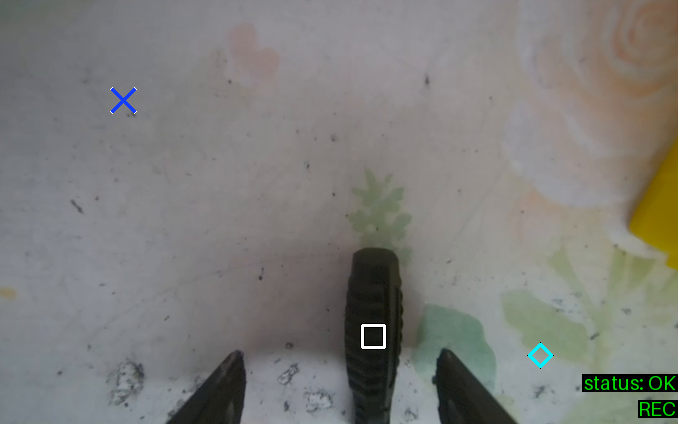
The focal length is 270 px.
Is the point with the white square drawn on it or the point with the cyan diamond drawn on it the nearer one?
The point with the white square drawn on it.
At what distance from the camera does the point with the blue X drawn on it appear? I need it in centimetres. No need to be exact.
9 cm.
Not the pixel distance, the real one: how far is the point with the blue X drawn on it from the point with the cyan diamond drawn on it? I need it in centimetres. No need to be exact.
17 cm.
